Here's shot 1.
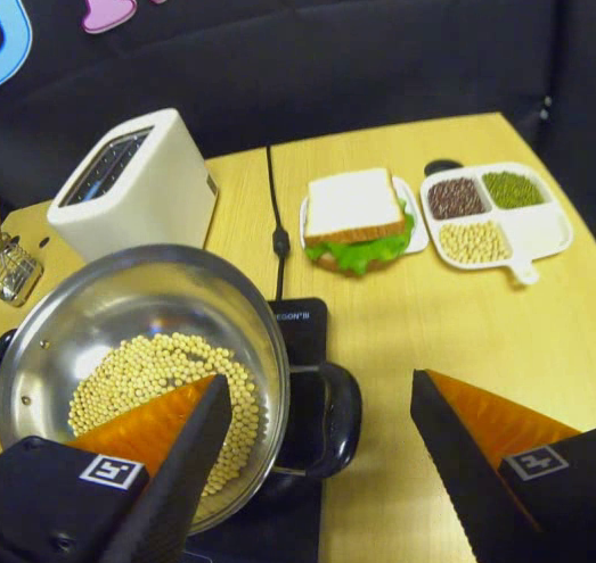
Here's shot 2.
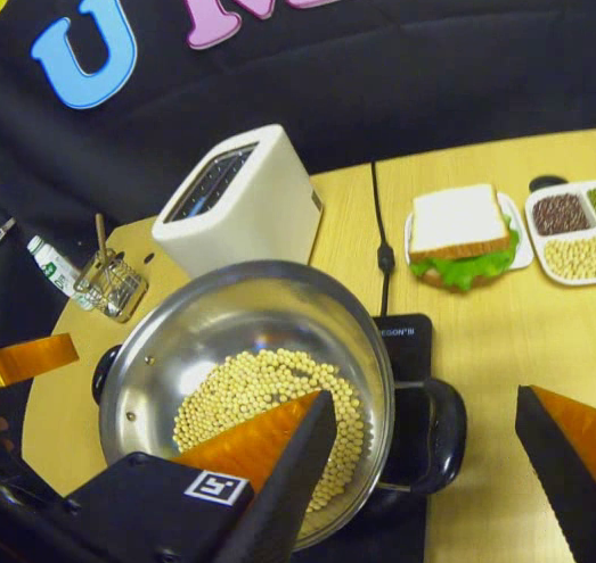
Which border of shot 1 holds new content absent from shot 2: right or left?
Right.
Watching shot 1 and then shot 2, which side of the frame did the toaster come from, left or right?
Left.
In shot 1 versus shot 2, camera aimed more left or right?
Right.
